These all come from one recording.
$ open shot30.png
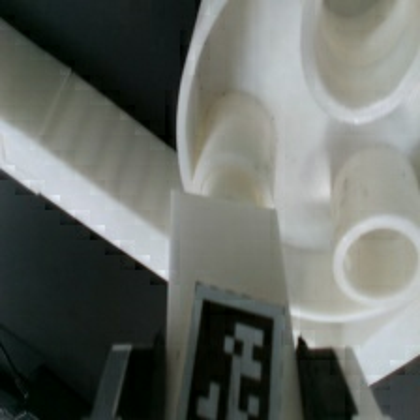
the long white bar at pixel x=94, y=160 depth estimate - 13.2 cm
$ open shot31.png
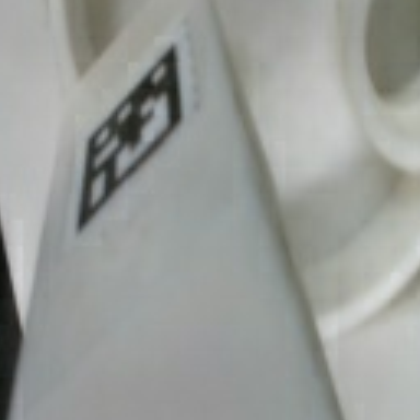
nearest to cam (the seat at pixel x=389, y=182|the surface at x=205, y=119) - the surface at x=205, y=119
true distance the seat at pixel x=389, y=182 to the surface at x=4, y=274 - 10.8 cm
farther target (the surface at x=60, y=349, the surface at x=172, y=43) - the surface at x=172, y=43
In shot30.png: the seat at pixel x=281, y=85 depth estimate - 11.2 cm
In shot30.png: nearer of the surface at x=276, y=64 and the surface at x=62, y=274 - the surface at x=276, y=64
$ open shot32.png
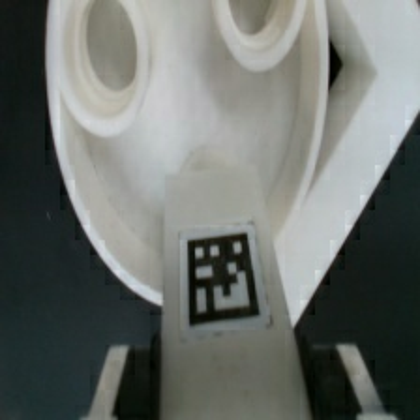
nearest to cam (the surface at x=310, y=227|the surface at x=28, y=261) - the surface at x=310, y=227
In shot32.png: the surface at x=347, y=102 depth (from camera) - 12.4 cm
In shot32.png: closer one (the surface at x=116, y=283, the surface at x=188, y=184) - the surface at x=188, y=184
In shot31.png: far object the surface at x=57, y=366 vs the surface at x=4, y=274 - the surface at x=4, y=274
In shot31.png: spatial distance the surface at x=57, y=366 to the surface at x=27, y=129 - 6.3 cm
